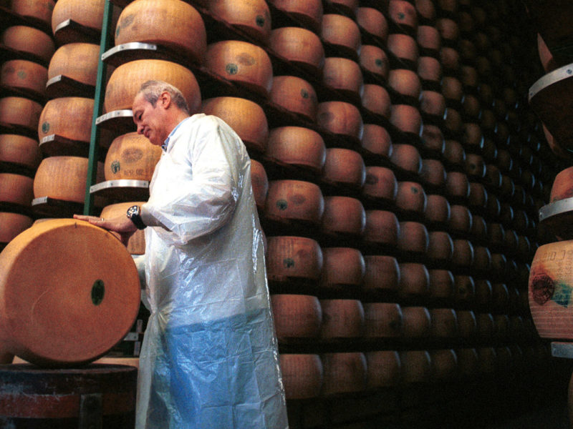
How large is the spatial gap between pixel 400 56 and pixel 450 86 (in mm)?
760

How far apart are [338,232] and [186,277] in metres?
1.85

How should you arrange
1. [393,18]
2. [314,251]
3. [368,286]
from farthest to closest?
[393,18] > [368,286] > [314,251]

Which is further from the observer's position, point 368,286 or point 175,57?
point 368,286

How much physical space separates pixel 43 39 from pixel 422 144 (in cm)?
272

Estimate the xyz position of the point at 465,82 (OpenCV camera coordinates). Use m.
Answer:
(1.66, -1.23, 4.95)

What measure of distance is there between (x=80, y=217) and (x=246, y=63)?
61.1 inches

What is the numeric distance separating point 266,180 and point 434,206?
1.93 m

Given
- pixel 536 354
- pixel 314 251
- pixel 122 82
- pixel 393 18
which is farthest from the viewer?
pixel 536 354

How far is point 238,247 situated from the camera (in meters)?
1.35

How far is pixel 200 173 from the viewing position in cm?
130

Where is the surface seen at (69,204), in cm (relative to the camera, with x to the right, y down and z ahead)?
(-101, -5, 247)

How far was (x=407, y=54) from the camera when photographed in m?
4.12

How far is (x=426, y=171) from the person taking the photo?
4.14 meters

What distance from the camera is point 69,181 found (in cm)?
243

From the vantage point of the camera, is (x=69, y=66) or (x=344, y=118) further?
(x=344, y=118)

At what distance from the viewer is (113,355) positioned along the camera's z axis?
201 cm

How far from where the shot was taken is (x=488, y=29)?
566cm

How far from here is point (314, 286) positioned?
2852mm

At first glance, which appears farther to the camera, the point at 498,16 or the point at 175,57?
the point at 498,16

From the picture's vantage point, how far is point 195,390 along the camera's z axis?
123cm

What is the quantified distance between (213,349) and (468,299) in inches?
135

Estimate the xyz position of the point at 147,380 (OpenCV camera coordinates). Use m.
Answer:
(-0.34, 0.41, 1.32)
